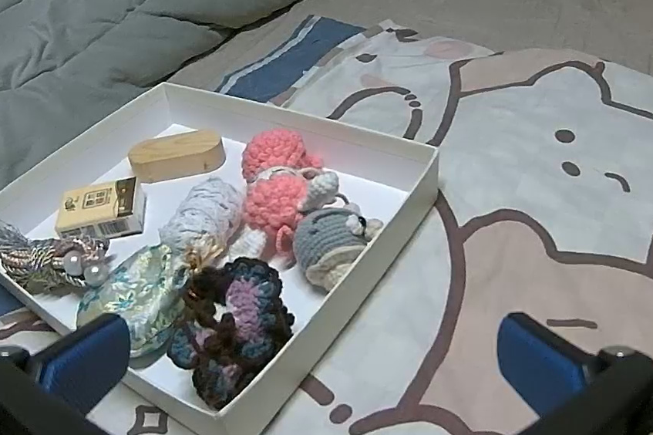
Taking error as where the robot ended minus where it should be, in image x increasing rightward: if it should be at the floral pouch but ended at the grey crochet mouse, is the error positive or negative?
positive
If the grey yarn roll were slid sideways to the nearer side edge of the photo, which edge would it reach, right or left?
left
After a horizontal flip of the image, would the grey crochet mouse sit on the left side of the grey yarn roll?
yes
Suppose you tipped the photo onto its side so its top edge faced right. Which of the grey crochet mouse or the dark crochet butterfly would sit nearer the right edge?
the grey crochet mouse
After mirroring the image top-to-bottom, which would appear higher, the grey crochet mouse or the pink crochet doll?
the grey crochet mouse
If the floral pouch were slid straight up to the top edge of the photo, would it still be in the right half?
no
